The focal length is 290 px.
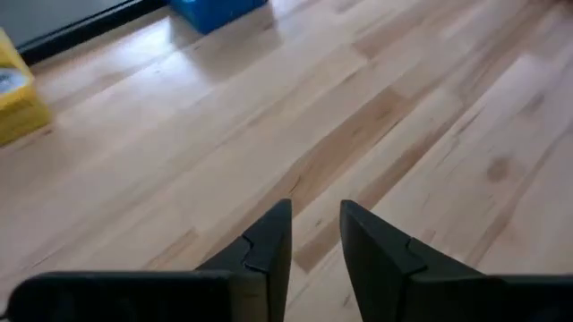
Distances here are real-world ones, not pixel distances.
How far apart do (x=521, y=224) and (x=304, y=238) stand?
0.695ft

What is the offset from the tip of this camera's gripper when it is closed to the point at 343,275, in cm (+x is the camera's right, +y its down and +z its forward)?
(3.7, 7.8, 14.1)

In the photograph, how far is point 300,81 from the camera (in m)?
0.357

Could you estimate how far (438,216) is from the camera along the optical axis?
279 mm

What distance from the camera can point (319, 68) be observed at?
370 millimetres

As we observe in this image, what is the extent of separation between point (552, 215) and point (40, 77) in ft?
1.913

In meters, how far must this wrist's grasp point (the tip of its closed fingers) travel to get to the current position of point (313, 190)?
0.179

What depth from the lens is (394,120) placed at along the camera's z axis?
0.334 meters

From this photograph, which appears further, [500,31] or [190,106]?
[500,31]

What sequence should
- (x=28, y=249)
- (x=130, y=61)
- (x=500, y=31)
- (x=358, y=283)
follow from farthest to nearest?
(x=500, y=31) > (x=130, y=61) > (x=28, y=249) > (x=358, y=283)

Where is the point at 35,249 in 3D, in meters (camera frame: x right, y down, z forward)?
(-0.221, 0.075, 0.251)

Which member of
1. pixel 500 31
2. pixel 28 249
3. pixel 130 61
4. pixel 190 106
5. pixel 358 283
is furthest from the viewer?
pixel 500 31

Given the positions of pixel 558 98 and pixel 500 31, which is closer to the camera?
pixel 558 98

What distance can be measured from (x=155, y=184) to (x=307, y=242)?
0.158 metres

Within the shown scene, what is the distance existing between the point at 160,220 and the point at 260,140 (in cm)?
12.6

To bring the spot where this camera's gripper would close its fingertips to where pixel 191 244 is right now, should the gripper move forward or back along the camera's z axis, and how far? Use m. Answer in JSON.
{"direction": "forward", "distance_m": 0.149}

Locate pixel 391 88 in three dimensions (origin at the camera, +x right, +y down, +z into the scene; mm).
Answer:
(128, -93, 358)

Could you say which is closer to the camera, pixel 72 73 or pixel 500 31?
pixel 72 73

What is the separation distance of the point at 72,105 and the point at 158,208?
17.3 cm

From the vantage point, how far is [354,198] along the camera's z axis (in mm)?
286

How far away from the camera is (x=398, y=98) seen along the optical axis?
1.148 feet

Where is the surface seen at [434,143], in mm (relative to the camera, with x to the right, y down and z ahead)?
(162, -22, 321)

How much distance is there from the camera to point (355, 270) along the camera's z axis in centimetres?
8.6

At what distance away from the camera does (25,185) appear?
0.279 metres

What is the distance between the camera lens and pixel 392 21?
0.421 m

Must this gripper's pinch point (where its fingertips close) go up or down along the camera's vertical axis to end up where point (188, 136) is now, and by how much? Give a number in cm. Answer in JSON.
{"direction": "up", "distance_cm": 4.8}

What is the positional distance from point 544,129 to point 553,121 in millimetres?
20
